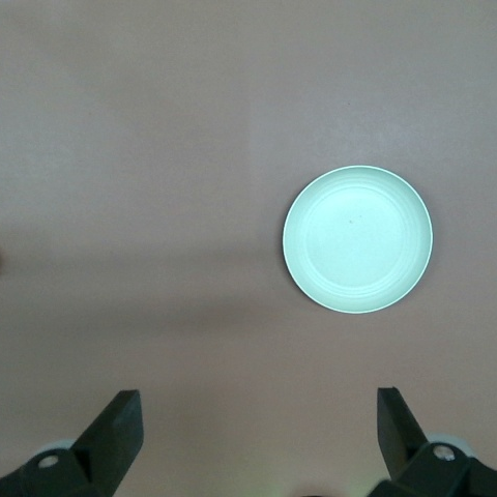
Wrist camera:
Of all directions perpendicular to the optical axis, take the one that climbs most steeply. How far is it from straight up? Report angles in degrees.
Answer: 79
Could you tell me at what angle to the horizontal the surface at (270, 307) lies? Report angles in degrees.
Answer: 0
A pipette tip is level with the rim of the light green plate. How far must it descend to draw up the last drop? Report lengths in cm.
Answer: 1.4
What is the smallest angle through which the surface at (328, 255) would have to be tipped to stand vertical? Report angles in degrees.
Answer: 88
